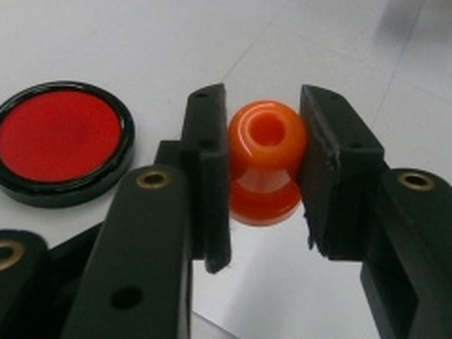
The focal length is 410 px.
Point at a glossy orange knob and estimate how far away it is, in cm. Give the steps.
Location: (265, 126)
Edges: (268, 102), (268, 223)
Size in the image = 223 - 102 = 121 px
Actual size ≈ 3.1 cm
Depth = focal length · actual size / size in the image = 410 · 3.1 / 121 = 10.5 cm
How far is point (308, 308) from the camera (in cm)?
16.9
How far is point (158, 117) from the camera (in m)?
0.219
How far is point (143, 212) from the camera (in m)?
0.068
